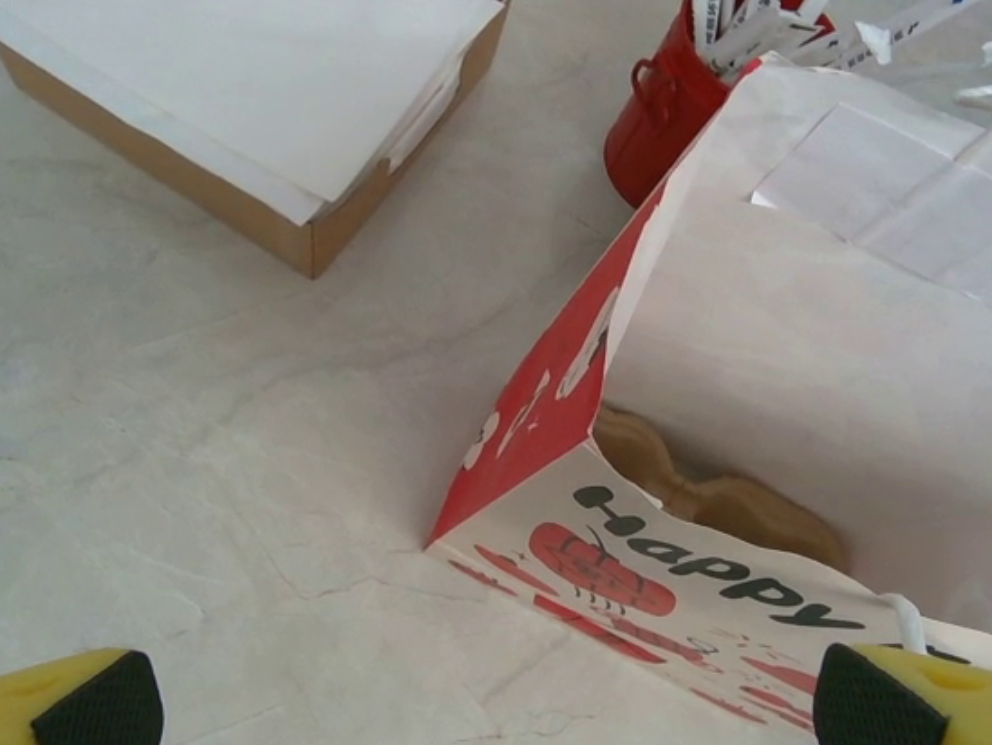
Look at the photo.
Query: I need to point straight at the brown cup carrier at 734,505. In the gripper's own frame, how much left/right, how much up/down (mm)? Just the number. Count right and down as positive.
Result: (136, 137)
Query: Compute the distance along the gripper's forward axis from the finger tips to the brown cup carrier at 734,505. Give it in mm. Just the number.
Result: 252
